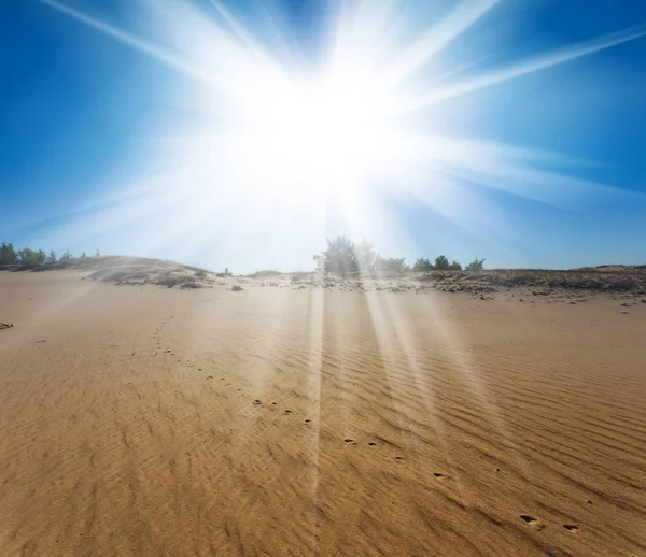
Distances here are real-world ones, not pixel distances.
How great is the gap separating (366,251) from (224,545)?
127 feet

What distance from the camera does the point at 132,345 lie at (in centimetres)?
862

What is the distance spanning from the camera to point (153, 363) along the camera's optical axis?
22.8 feet

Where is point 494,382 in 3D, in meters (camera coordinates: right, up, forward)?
(3.05, -1.85, 5.54)

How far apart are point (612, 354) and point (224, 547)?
30.5 feet

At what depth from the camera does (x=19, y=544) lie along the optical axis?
2465 mm

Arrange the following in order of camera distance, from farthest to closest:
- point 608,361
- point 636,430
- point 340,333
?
point 340,333
point 608,361
point 636,430

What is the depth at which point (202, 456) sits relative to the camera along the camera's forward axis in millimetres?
3506

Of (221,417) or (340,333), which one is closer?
(221,417)

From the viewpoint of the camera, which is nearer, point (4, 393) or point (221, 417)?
point (221, 417)

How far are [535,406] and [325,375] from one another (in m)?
3.38

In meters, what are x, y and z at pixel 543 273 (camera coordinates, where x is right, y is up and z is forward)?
(14.54, 0.32, 20.58)

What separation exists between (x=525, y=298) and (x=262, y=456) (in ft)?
56.4

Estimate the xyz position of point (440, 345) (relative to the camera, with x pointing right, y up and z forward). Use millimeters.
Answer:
(3189, -1820, 8430)

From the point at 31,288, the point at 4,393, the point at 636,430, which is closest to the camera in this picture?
the point at 636,430

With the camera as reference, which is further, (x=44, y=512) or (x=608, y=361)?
(x=608, y=361)

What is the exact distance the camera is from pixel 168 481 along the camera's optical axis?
310 cm

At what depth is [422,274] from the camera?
80.7ft

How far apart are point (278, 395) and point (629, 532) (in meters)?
4.14

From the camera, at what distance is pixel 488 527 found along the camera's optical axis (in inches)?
97.1

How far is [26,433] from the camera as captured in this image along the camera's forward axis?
4.20 metres

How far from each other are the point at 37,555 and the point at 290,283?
967 inches

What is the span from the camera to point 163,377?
606cm
